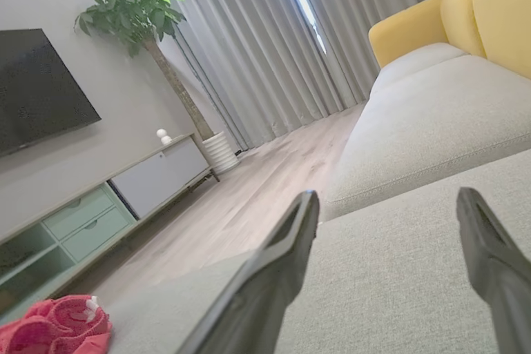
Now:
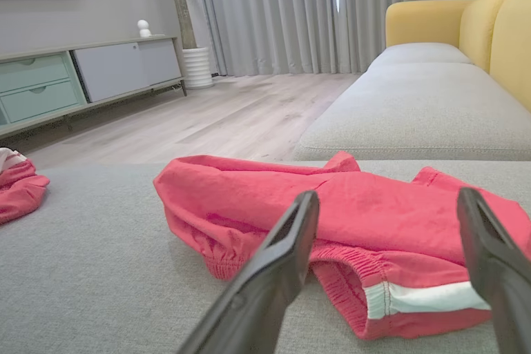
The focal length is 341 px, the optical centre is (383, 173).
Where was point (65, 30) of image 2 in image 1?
[98, 163]
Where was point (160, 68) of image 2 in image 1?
[188, 166]
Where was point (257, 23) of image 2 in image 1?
[258, 92]
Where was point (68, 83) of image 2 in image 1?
[114, 209]
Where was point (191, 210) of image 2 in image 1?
hidden
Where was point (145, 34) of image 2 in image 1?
[166, 140]
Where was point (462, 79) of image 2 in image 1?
[461, 74]
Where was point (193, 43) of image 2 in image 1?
[210, 132]
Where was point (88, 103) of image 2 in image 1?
[138, 220]
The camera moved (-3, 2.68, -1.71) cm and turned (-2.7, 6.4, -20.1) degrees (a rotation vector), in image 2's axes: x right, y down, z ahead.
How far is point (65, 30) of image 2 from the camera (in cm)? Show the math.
In image 1: (98, 163)
Lens distortion: too large to triangulate
Depth ≈ 218.5 cm
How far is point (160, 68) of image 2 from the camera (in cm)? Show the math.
In image 1: (188, 166)
Lens distortion: small
Without the rotation = (188, 166) rotated by (2.7, -6.4, 20.1) degrees = (152, 70)
Parallax in x = 152 - 160 = -8 px, too small to triangulate
Depth ≈ 259.1 cm
